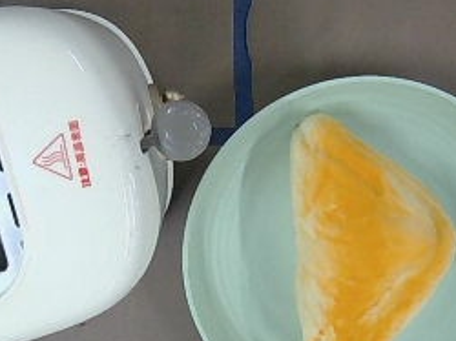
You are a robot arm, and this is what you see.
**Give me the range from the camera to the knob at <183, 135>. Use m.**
0.335

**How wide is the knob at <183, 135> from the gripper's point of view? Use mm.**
24

